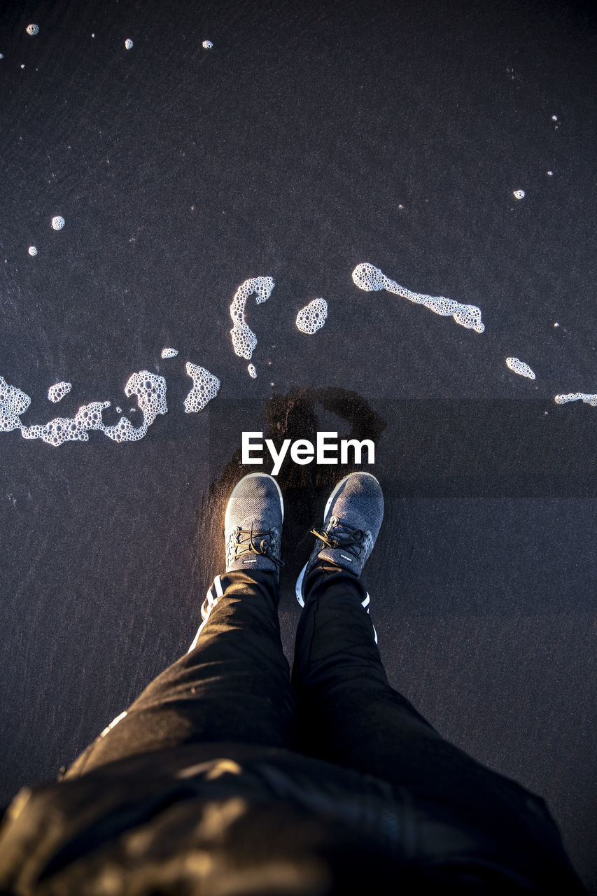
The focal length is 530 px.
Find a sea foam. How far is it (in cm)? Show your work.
Position in the image: (430, 302)
Opposite edges: (352, 271), (484, 325)
Size in the image = √((484 − 352)² + (325 − 271)²) = 143 px
Actual size ≈ 31.0 cm
Depth = focal length × actual size ÷ size in the image = 530 × 31.0 ÷ 143 = 114.9 cm
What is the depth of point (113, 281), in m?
1.15
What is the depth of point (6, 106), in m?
1.13
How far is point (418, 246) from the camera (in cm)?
115.1
